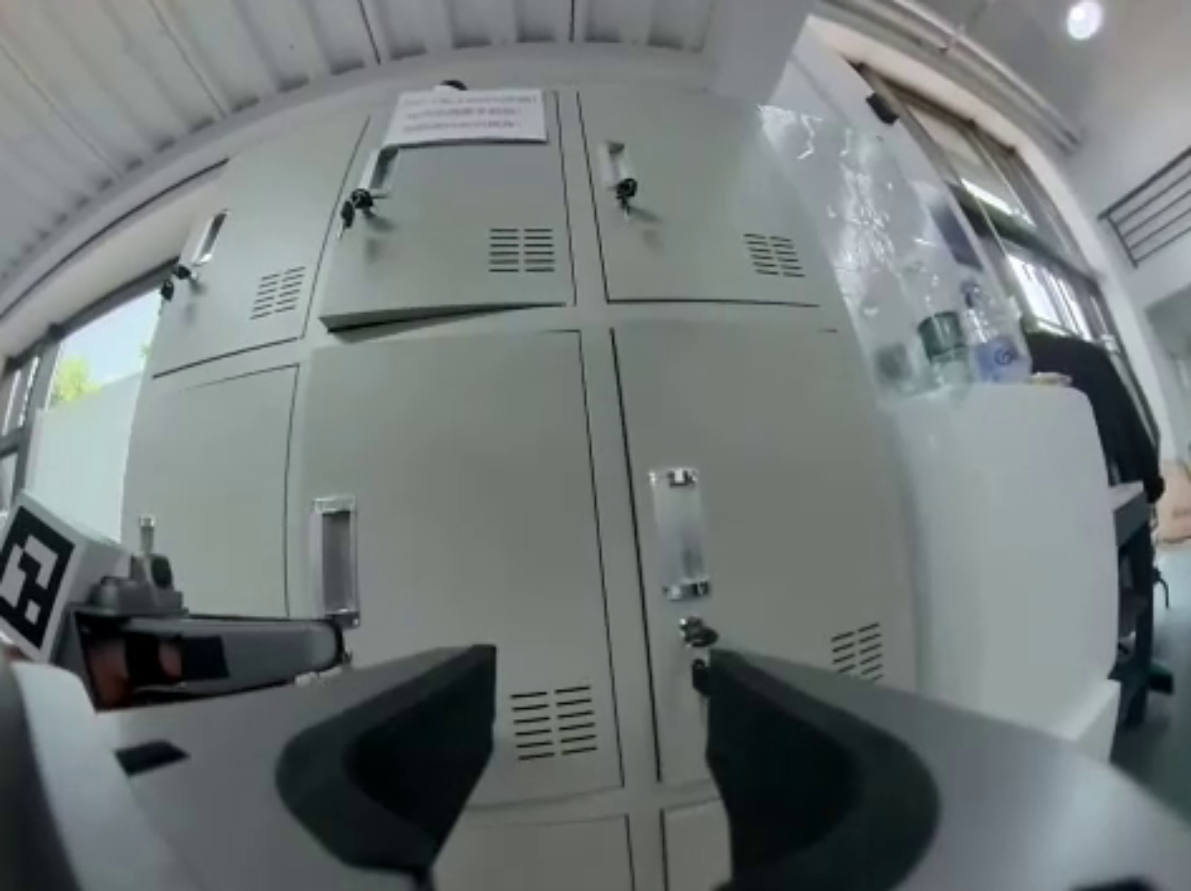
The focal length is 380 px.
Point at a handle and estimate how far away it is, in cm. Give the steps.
Location: (676, 487)
Edges: (672, 466), (687, 596)
Size in the image = √((687 − 672)² + (596 − 466)²) = 131 px
Physical size ≈ 11.1 cm
Depth = focal length × physical size ÷ size in the image = 380 × 11.1 ÷ 131 = 32.2 cm
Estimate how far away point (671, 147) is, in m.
0.426
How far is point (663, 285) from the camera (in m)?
0.372
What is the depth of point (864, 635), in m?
0.302
